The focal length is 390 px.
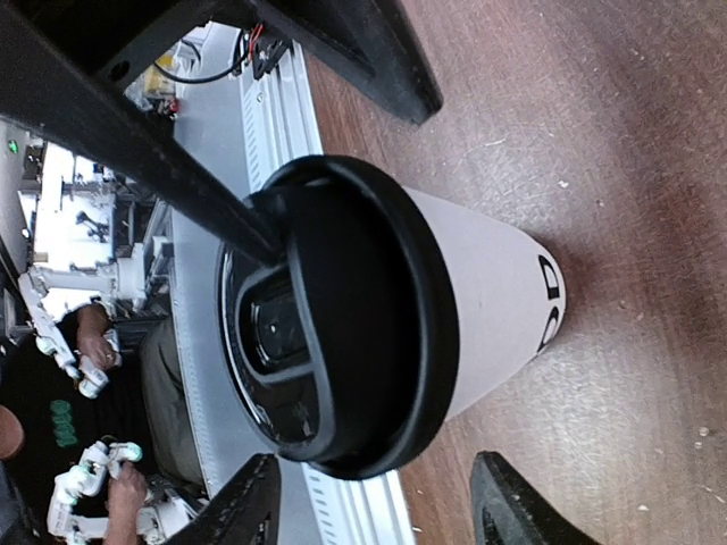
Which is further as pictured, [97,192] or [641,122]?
[97,192]

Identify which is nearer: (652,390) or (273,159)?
(652,390)

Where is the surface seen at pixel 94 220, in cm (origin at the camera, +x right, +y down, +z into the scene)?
(-239.6, -42.5, 276.5)

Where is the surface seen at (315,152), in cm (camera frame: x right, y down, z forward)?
(-4.3, -9.4, 29.9)

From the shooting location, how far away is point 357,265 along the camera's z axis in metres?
0.07

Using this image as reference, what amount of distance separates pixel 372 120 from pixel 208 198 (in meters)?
0.20

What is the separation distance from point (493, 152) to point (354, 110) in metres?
0.12

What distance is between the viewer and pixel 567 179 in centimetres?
15.0

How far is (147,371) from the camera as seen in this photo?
83.9 cm

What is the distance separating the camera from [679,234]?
11.4 centimetres

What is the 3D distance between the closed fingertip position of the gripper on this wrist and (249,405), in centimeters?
3.8

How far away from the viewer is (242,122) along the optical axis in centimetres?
41.6

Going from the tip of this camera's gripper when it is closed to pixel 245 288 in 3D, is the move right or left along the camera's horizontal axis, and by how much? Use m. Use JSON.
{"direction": "left", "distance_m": 0.032}

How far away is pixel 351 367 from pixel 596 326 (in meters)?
0.12

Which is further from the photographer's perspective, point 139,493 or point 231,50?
point 139,493

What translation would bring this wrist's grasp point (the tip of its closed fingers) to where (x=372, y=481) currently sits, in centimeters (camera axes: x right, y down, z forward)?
(0.0, 10.0, 16.0)

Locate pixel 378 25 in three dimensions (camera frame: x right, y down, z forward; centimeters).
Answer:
(0.2, -5.3, 7.2)

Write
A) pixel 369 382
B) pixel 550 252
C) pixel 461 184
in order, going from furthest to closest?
pixel 461 184
pixel 550 252
pixel 369 382

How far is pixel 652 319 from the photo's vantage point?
0.12 m

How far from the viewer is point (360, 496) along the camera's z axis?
26.0 centimetres

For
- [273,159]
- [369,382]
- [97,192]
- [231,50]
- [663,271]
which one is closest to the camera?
[369,382]

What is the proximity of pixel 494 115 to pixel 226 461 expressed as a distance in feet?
1.81

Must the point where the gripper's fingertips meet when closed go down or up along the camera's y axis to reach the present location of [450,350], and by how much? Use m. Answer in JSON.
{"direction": "up", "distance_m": 0.039}

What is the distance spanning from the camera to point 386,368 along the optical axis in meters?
0.07

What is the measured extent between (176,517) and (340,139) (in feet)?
3.04

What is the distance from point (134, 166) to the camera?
0.182 feet

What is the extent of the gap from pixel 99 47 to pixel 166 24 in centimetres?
2.1
